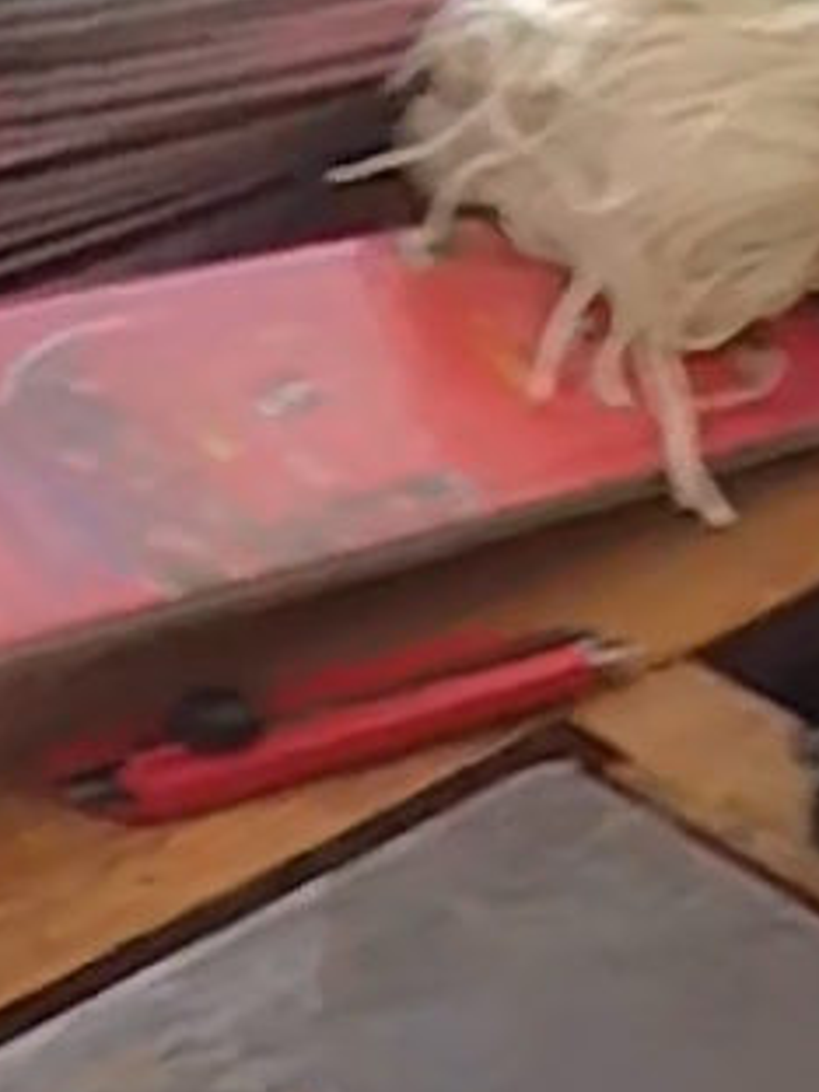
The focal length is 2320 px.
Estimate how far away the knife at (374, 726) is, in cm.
50.5
